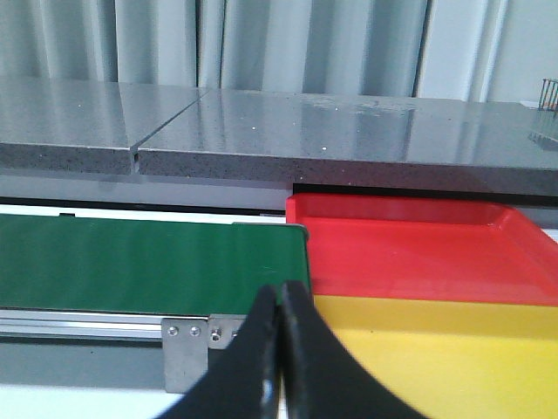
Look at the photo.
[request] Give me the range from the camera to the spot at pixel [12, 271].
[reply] 0.348 meters
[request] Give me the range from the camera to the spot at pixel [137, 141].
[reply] 0.627 meters
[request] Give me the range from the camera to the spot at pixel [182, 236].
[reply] 0.416 meters
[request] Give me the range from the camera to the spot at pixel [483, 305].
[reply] 0.394 meters
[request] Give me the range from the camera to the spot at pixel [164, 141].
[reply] 0.633 meters
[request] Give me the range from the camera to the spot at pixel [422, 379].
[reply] 0.347 meters
